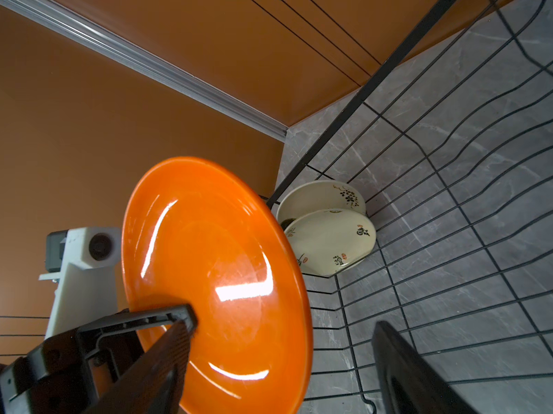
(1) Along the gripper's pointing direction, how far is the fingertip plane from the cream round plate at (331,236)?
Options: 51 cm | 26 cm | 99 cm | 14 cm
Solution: 26 cm
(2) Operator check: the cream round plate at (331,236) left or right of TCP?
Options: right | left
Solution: right
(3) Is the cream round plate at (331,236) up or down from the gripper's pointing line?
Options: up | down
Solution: down
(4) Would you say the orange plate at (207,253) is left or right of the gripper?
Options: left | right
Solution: left
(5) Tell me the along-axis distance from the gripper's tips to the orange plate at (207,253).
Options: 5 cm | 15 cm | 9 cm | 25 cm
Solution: 5 cm
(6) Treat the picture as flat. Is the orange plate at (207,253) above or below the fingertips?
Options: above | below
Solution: above
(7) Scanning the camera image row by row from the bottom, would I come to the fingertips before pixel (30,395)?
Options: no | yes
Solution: no
